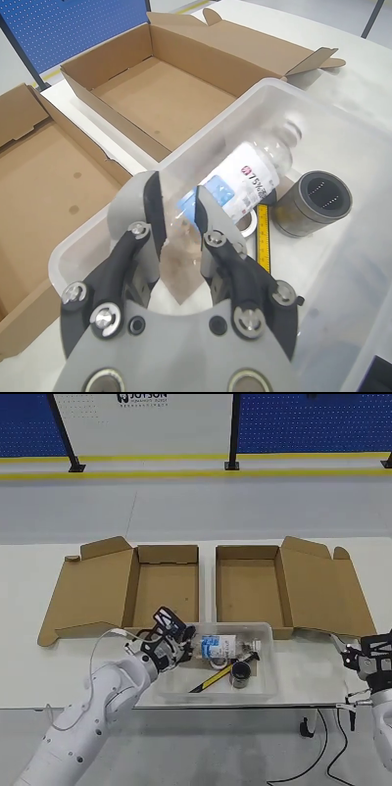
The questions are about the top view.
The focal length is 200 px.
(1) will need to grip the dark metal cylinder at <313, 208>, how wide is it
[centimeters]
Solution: 5.1 centimeters.
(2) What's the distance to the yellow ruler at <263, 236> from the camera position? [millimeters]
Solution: 227 millimeters.
